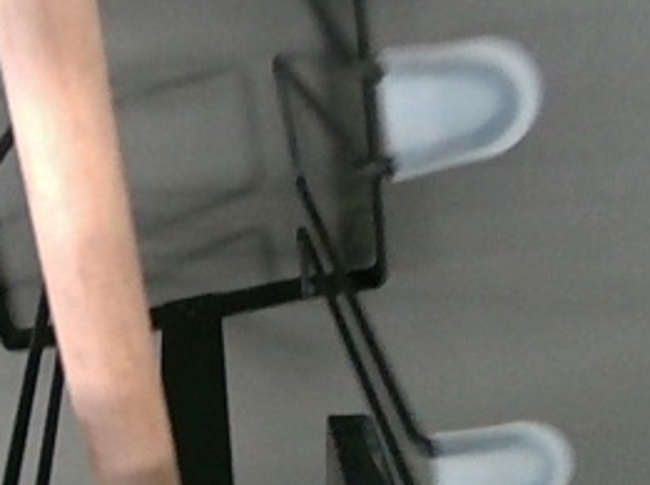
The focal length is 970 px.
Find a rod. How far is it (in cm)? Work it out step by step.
Location: (63, 108)
Edge pixels: (16, 140), (113, 121)
Span in the image = √((113 − 16)² + (140 − 121)²) = 99 px
Physical span ≈ 1.3 cm
Distance from the camera = focal length × physical span / span in the image = 970 × 1.3 / 99 = 12.7 cm
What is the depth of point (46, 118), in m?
0.12
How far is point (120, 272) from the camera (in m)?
0.13
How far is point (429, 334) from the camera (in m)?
0.34
